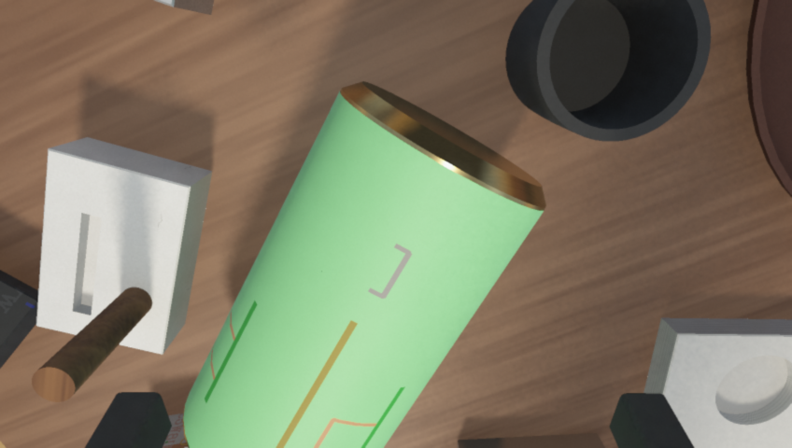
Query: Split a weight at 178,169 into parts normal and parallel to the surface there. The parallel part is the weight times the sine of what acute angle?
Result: 90°
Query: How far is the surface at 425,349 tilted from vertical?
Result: 56°
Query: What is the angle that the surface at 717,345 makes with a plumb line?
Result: 90°
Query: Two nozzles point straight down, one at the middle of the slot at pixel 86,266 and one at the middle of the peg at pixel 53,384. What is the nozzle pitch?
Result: 2 centimetres
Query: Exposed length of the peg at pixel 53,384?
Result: 4 centimetres
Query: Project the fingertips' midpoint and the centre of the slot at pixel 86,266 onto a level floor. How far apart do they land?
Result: 10 centimetres
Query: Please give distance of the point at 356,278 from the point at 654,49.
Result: 11 centimetres
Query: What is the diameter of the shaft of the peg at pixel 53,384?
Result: 1 centimetre
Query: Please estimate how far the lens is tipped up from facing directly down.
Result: 19°
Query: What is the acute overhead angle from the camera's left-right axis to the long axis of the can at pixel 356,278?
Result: 61°
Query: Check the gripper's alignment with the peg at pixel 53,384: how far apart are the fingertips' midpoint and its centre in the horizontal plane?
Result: 9 centimetres
